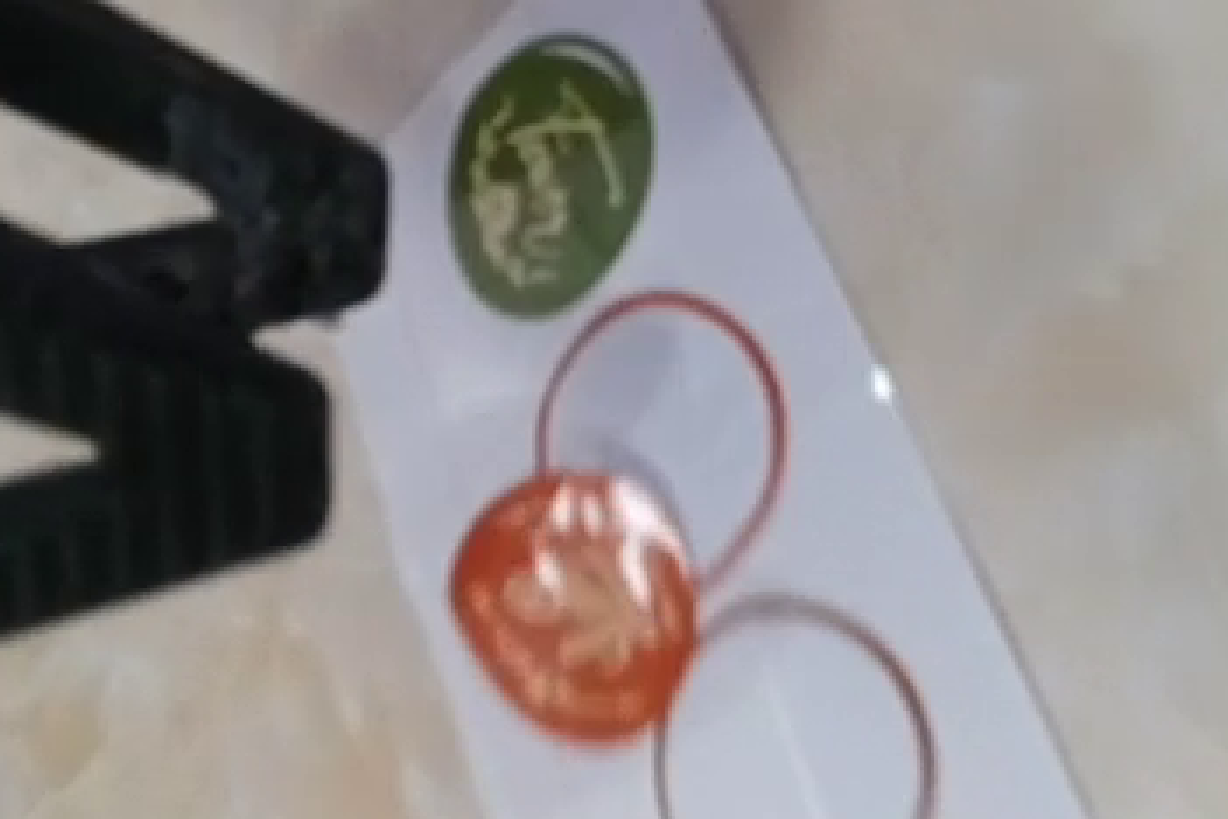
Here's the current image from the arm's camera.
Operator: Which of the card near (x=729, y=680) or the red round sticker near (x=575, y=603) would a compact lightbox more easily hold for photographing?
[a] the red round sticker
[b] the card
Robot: [a]
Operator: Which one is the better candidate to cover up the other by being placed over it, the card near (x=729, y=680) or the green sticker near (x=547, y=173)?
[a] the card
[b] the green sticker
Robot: [a]
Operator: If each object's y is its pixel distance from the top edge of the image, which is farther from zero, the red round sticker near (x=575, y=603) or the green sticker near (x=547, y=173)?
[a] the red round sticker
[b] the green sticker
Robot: [a]
